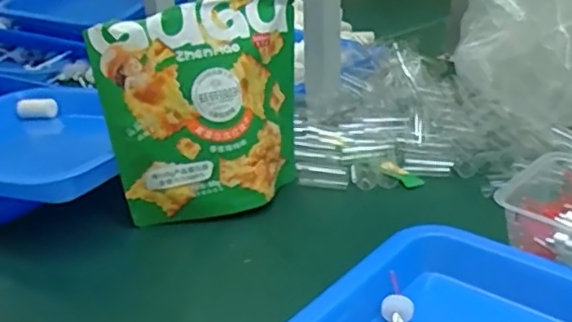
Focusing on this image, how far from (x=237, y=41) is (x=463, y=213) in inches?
10.13

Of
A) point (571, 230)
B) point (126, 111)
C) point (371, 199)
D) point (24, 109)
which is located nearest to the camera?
point (571, 230)

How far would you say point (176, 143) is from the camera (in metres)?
0.524

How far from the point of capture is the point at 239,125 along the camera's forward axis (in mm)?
536

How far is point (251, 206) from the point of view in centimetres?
55.7

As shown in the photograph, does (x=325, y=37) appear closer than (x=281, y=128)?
No

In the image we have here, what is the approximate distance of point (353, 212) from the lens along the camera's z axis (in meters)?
0.565

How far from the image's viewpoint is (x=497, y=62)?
684mm

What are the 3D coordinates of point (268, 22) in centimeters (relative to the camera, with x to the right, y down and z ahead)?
(-1.4, -11.7, 54.7)

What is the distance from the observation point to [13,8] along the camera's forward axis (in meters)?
0.992

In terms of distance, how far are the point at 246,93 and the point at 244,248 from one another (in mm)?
130

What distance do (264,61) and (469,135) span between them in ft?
0.767

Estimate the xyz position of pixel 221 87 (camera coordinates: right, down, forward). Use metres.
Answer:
(-0.052, -0.060, 0.529)

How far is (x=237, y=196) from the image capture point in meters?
0.548

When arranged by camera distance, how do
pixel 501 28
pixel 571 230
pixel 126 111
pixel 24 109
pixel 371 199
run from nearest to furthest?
pixel 571 230 < pixel 126 111 < pixel 371 199 < pixel 501 28 < pixel 24 109

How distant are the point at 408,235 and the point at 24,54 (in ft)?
2.371

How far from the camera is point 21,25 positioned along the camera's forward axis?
987mm

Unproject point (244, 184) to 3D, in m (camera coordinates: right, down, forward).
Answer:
(-0.035, 0.021, 0.548)

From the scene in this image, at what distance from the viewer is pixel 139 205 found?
1.765ft

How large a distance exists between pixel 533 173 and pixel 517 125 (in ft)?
0.477

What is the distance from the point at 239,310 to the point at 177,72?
0.192 m

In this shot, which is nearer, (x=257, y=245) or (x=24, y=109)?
(x=257, y=245)
